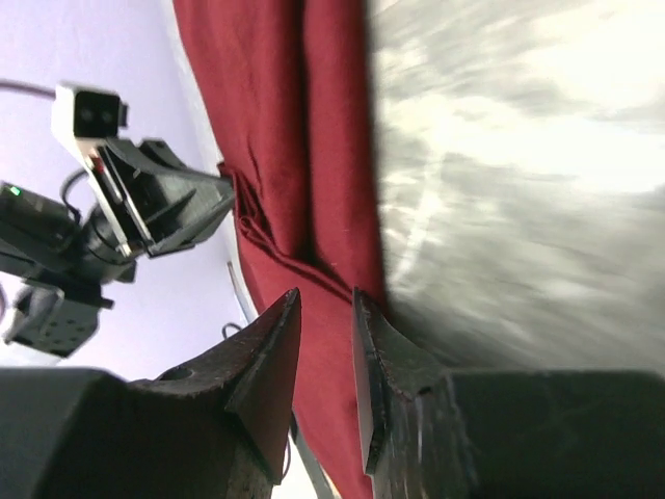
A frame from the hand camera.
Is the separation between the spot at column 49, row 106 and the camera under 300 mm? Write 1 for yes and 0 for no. 0
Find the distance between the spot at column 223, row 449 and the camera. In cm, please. 6.0 cm
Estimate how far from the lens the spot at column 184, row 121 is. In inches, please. 26.4 in
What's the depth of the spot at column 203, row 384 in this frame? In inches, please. 2.6 in
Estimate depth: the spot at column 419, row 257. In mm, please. 108 mm
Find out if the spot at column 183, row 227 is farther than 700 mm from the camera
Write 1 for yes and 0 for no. 0
